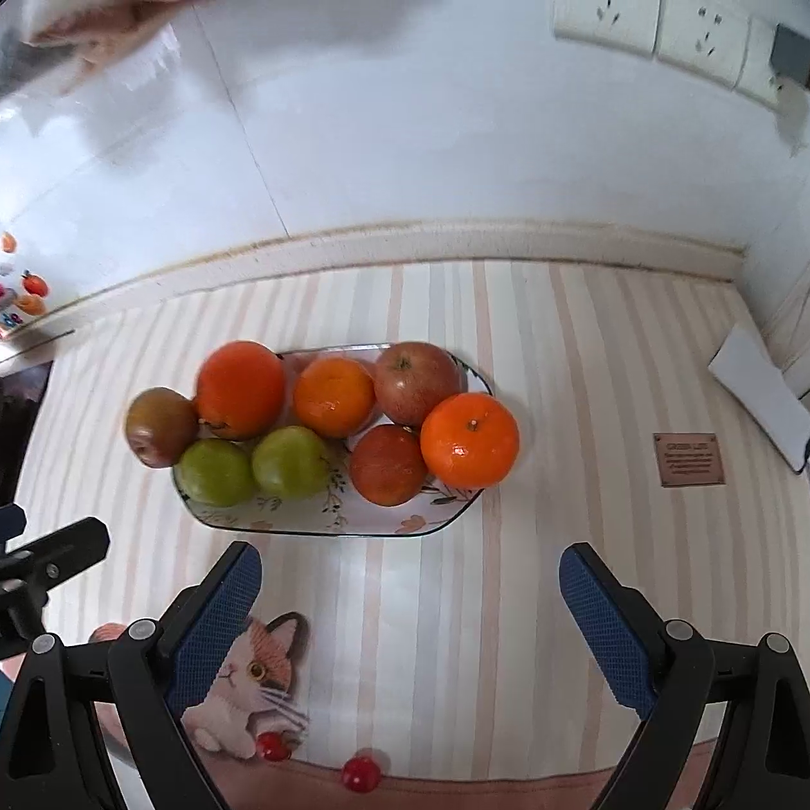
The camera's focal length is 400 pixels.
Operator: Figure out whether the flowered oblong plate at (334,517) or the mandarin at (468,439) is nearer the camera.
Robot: It looks like the mandarin is nearer.
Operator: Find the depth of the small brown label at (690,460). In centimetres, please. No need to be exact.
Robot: 28 centimetres from the camera.
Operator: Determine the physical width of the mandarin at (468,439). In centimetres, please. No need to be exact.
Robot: 6 centimetres wide.
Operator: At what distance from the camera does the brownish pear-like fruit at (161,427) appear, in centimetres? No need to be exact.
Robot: 26 centimetres from the camera.
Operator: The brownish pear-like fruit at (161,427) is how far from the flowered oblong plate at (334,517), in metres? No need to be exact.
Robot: I'd say 0.15 metres.
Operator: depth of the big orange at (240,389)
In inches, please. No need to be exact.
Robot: Estimated at 11 inches.
